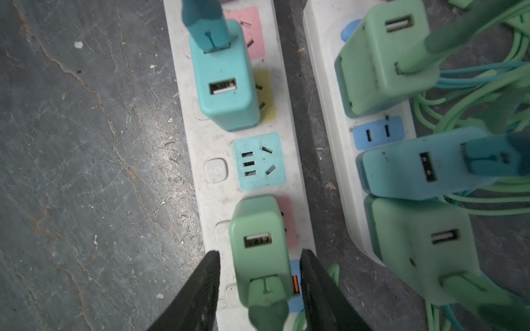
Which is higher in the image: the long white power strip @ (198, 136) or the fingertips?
the long white power strip @ (198, 136)
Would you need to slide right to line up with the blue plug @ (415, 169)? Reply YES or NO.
YES
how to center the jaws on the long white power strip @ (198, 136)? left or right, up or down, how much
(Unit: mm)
left 46 mm; up 42 mm
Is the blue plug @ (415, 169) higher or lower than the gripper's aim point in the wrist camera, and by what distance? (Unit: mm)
up 47 mm
